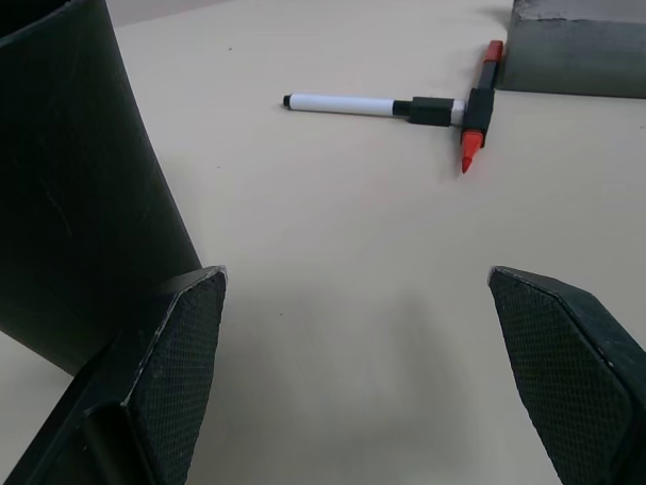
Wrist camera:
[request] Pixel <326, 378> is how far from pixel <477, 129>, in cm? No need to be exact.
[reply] ~15 cm
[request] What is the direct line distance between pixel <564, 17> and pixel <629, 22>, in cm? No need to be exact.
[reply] ~3 cm
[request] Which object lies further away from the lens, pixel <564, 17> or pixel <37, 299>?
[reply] Pixel <564, 17>
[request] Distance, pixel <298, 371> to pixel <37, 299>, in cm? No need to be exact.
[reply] ~8 cm
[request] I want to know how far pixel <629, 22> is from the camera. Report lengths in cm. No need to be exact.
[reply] ~22 cm
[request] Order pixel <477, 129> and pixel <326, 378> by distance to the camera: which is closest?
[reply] Pixel <326, 378>
